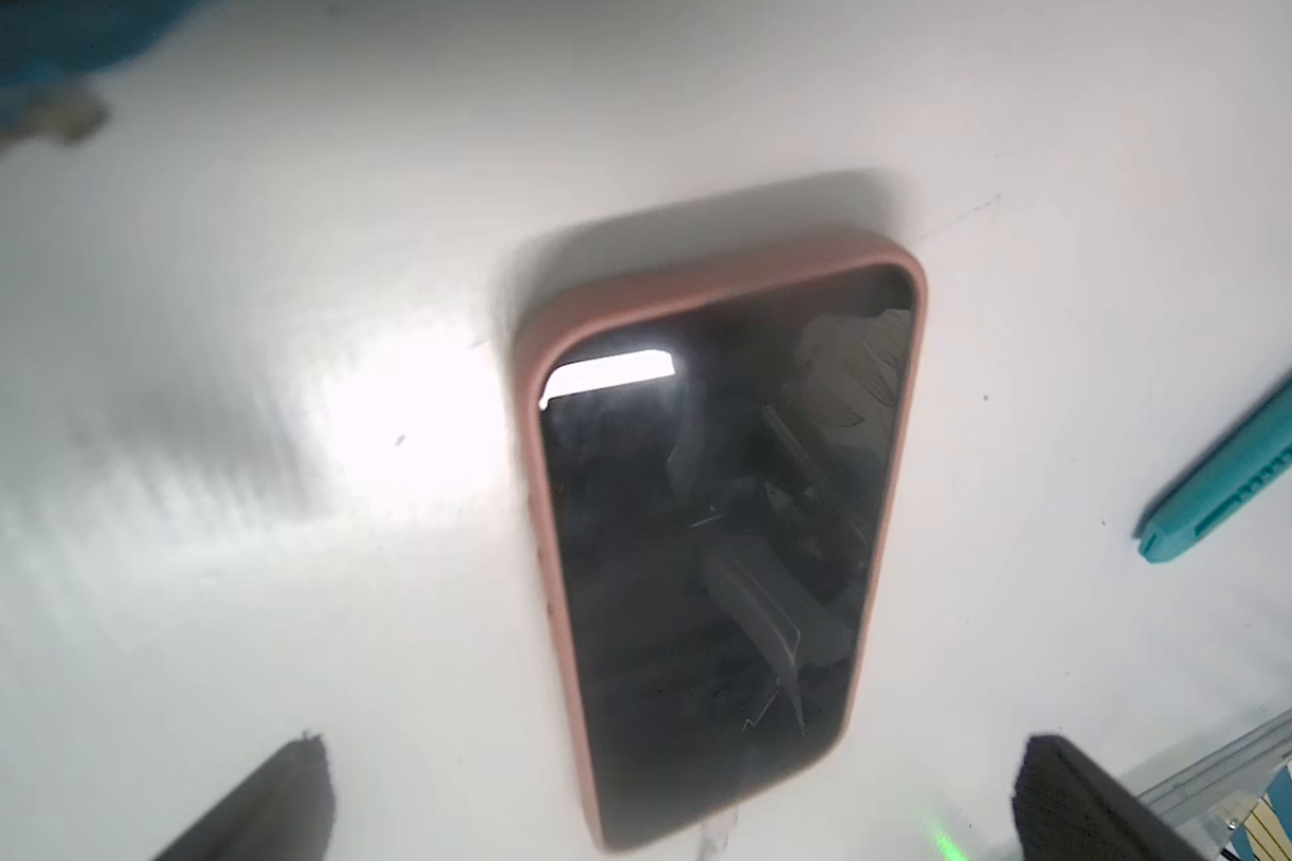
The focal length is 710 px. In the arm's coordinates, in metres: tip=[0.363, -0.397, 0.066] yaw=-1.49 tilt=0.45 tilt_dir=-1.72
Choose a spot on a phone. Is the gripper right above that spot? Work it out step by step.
Phone: pixel (712, 546)
Where the gripper would land: (579, 559)
Gap right in the image ≈ 0.026 m
Gap up in the image ≈ -0.007 m
Image right, in the arm's axes = (cos(yaw), sin(yaw)) = (cos(-1.49), sin(-1.49)) = (0.081, -0.997)
Image up, in the arm's axes = (-sin(yaw), cos(yaw)) = (0.997, 0.081)
Move = gap right · image right + gap up · image up = 0.026 · (0.081, -0.997) + (-0.007) · (0.997, 0.081) = (-0.005, -0.026) m
Target = tip + move = (0.363, -0.397) + (-0.005, -0.026) = (0.358, -0.423) m
Length of the move = √((-0.005)² + (-0.026)²) = 0.026 m
Lined up (within 0.02 m)? 0.026 ≥ 0.02, so no
